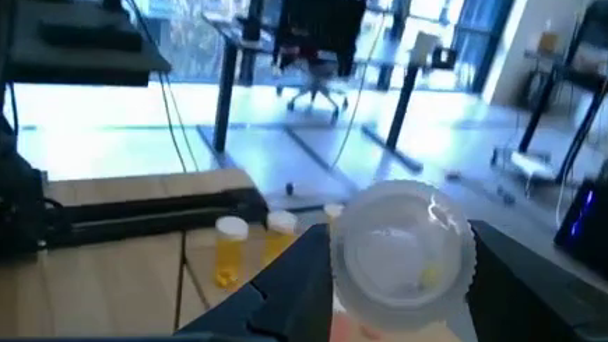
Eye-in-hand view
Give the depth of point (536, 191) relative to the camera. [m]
Approximately 3.28m.
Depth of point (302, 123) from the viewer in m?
Approximately 3.51m.
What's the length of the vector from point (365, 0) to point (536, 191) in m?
Approximately 2.01m.
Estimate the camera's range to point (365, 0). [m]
Approximately 2.40m.
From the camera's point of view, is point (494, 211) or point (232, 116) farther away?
Point (232, 116).
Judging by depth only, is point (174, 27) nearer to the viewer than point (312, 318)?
No.
